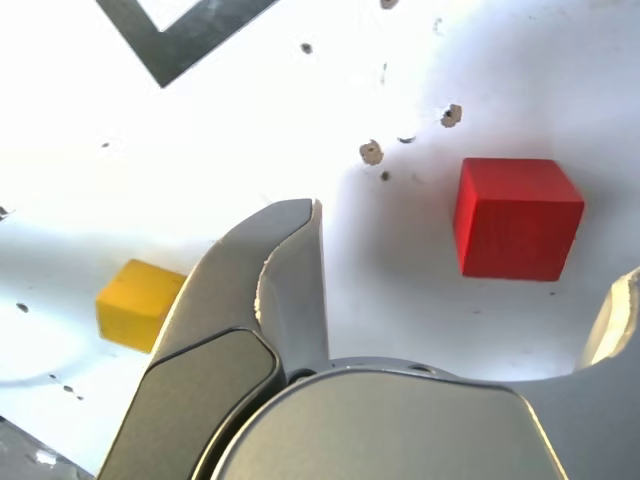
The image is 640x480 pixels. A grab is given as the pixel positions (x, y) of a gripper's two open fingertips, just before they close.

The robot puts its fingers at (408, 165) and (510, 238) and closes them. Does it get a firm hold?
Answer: No

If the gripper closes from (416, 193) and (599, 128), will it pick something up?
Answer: Yes

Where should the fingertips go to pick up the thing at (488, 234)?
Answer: [[432, 216], [585, 187]]

